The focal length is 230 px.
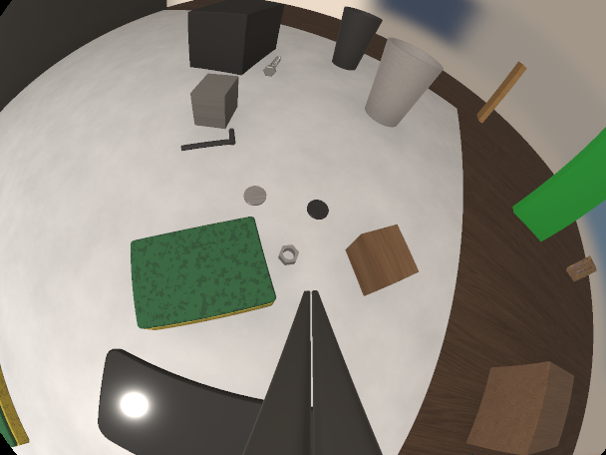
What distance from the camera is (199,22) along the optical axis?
0.198 m

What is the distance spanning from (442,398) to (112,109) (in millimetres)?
1348

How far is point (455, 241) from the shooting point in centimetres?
21.2

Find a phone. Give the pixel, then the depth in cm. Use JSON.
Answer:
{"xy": [173, 414], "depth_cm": 9.6}

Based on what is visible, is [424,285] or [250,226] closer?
[250,226]

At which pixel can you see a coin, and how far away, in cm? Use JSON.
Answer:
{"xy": [317, 210], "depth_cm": 19.0}

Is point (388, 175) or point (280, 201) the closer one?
point (280, 201)

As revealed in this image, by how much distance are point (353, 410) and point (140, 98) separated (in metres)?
0.362

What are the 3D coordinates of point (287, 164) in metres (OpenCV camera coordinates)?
(-0.014, -0.058, 0.208)

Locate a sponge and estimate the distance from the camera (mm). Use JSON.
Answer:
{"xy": [199, 274], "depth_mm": 126}

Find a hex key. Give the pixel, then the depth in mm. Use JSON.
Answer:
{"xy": [211, 143], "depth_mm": 197}

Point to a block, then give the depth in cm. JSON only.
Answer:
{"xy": [381, 258], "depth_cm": 14.9}

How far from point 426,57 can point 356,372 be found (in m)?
0.352

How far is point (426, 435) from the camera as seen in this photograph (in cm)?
60.7

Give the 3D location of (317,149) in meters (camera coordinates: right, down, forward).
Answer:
(0.014, -0.079, 0.226)

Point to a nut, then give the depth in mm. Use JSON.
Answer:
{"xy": [292, 250], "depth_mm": 168}

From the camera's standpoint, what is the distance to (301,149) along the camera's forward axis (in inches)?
8.70

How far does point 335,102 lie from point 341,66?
132mm

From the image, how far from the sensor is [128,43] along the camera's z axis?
29.7 cm

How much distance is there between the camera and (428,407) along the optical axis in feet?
2.206

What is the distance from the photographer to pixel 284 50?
33.5 centimetres

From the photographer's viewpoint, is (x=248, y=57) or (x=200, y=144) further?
(x=248, y=57)

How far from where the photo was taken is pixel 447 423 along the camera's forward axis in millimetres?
636
